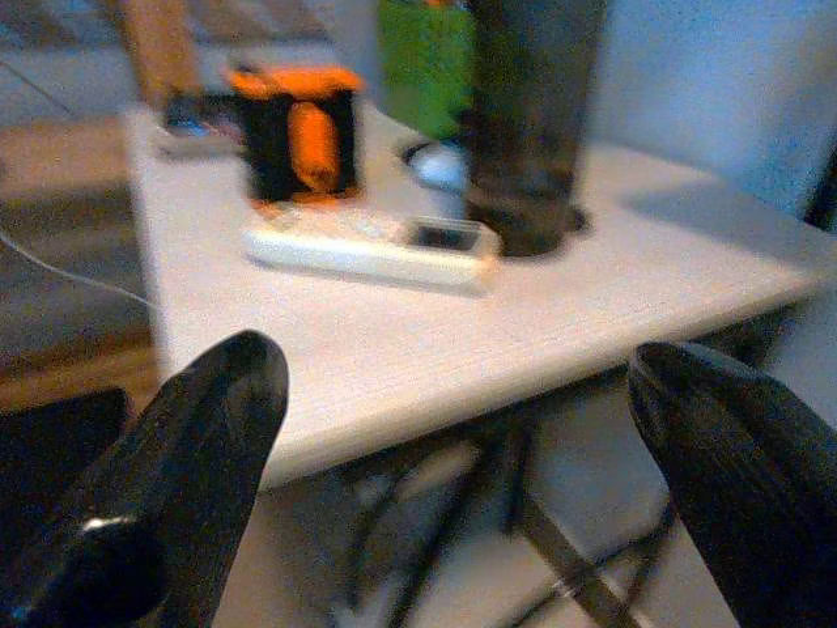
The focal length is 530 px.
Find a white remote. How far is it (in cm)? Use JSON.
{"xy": [432, 251], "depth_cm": 36.0}
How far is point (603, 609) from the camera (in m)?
0.81
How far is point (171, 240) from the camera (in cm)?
43.8
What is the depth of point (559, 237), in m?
0.41
